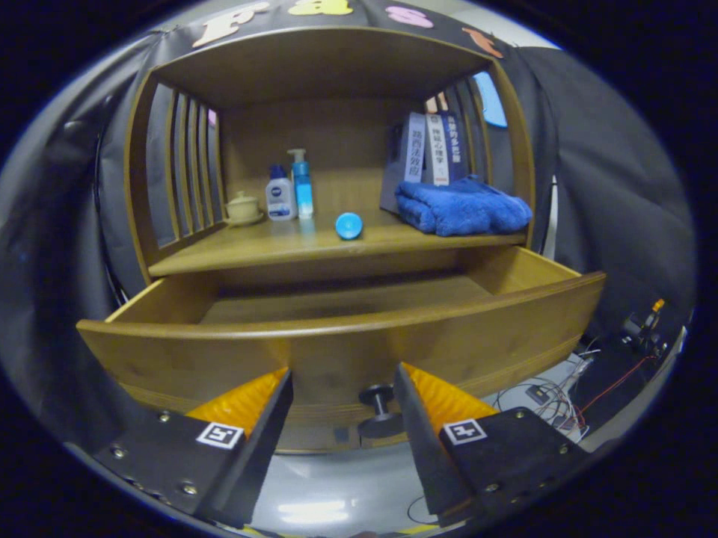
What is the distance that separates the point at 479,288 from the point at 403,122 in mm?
409

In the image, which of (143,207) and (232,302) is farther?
(232,302)

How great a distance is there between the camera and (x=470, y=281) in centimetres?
43.0

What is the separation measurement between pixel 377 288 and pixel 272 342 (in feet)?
1.02

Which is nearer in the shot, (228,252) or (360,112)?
(228,252)

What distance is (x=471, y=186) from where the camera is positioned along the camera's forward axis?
1.234 feet

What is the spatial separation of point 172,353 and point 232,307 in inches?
10.10

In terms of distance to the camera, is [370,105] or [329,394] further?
[370,105]

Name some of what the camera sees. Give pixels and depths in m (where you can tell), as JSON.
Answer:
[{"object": "small blue round cap", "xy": [348, 225], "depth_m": 0.280}, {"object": "folded blue towel", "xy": [462, 208], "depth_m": 0.277}, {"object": "dark drawer knob", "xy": [378, 411]}, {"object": "countertop", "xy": [309, 250], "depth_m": 0.260}, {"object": "wooden drawer", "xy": [339, 351], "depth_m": 0.132}, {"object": "cream lidded cup", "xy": [243, 207], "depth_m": 0.451}]

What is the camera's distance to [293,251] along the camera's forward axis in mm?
258

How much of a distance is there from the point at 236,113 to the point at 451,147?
51.7 centimetres

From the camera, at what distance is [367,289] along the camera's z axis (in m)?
0.42

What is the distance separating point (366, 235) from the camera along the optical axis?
31.6 centimetres

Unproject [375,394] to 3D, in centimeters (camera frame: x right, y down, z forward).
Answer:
(1.2, 9.4, 14.1)

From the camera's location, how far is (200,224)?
39.4cm

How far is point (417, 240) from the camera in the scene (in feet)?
0.92

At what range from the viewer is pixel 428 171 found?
0.44 m

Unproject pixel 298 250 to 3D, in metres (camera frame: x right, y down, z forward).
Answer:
(-0.065, -0.023, 0.259)
